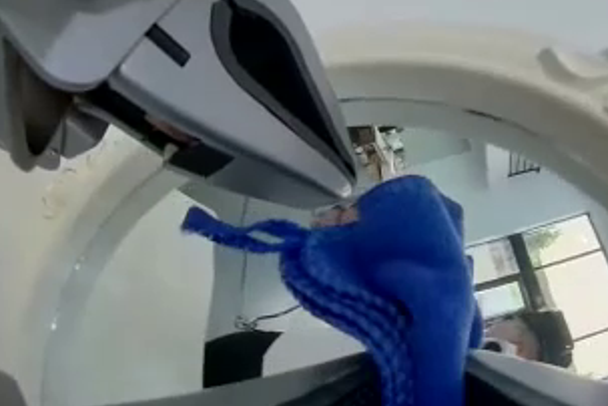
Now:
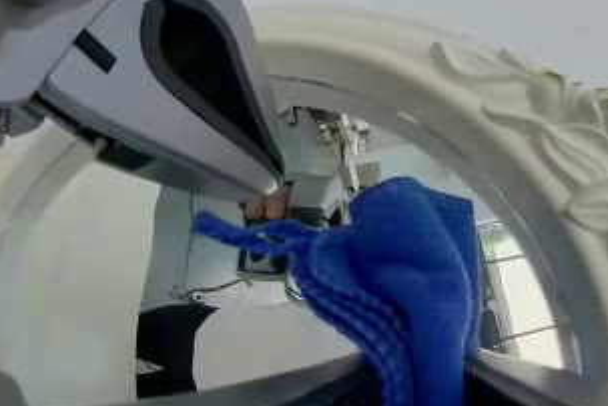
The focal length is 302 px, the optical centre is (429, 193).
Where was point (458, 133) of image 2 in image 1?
[577, 135]
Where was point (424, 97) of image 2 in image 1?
[538, 103]
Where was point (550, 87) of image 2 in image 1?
out of view
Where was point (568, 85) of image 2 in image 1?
out of view
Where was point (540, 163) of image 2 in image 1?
out of view
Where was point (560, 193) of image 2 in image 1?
out of view
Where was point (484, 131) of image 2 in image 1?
out of view
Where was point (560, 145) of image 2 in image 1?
out of view
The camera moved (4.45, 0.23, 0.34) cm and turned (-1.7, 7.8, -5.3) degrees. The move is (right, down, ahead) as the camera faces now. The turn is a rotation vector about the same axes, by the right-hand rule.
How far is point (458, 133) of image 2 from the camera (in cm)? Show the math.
Same point in image 1: (577, 135)
Lens distortion: too large to triangulate
Depth ≈ 15.3 cm
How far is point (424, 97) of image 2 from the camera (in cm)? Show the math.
Same point in image 1: (538, 103)
Lens distortion: too large to triangulate
Depth ≈ 15.6 cm
